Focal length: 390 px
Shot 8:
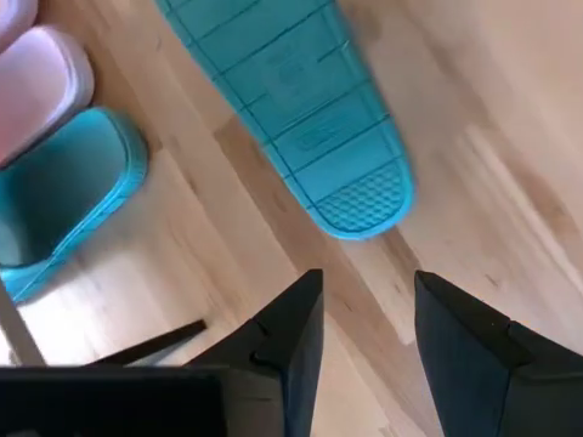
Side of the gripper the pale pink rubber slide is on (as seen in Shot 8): left
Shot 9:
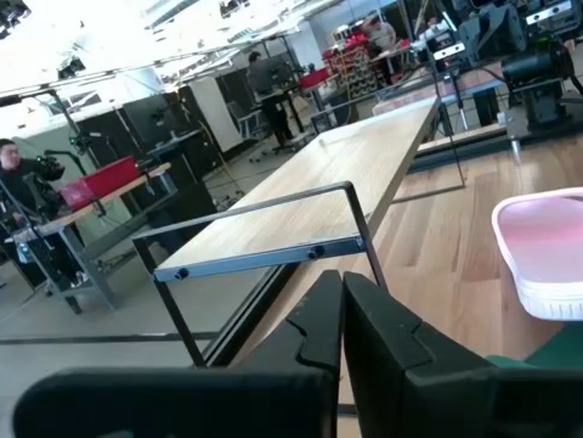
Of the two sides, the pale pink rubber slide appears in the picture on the right.
